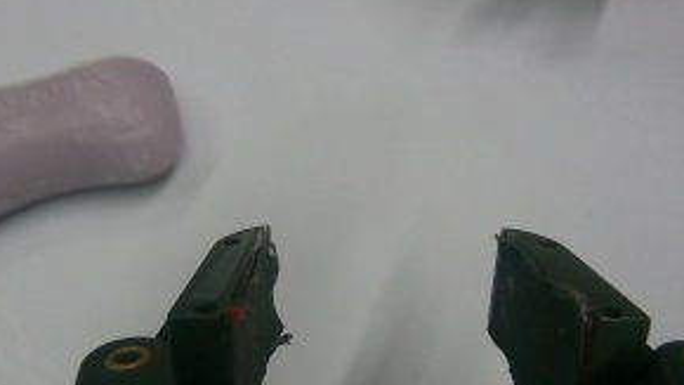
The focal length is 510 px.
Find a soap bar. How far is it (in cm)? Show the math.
Location: (31, 140)
Edges: (18, 85), (46, 199)
Size in the image = sqrt((46 - 18)**2 + (199 - 85)**2) = 117 px
Physical size ~ 3.9 cm
Depth = focal length * physical size / size in the image = 510 * 3.9 / 117 = 17.0 cm
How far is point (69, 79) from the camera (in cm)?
17.3
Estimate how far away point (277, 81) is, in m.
0.214
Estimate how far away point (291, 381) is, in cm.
15.5
